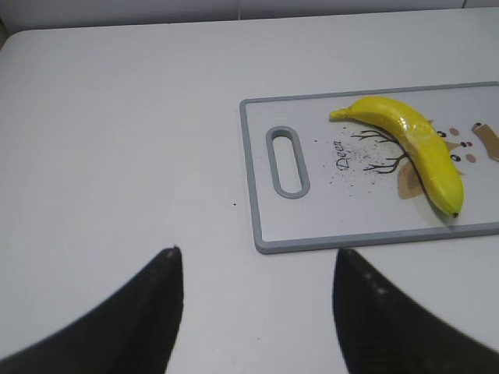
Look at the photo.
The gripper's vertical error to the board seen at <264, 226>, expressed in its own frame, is 4.5 in down.
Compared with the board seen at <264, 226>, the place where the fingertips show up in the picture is lower.
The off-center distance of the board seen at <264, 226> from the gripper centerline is 0.4 in to the right.
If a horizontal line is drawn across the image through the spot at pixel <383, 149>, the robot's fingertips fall below it.
